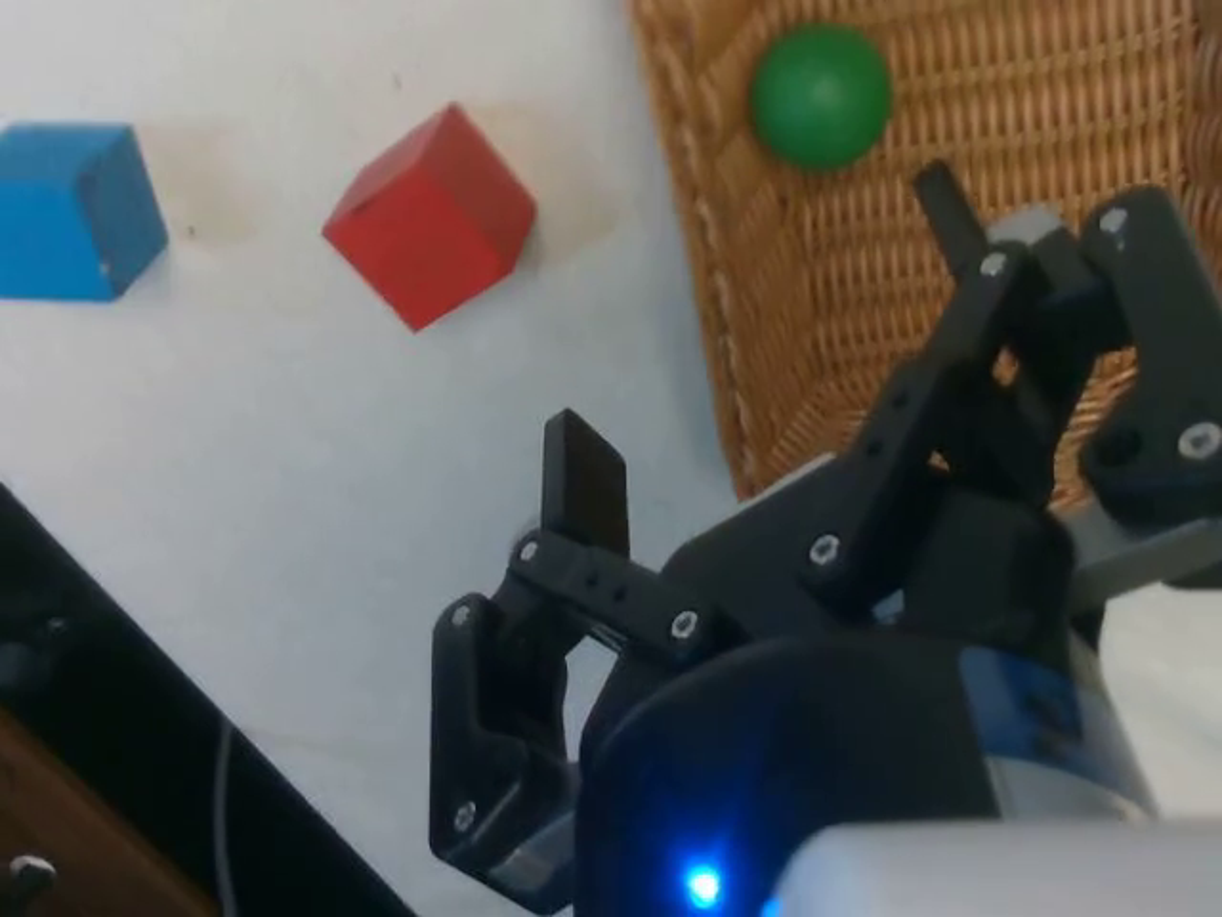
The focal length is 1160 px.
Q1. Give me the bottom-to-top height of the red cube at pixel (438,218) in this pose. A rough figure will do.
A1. 2 inches

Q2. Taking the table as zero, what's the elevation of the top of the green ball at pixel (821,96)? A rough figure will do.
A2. 2 inches

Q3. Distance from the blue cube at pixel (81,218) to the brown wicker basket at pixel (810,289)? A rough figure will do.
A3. 10 inches

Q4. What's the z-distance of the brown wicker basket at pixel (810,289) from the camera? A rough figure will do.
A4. 17 inches

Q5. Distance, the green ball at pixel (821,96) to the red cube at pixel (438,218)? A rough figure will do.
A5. 5 inches

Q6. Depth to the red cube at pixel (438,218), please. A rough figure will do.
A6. 15 inches

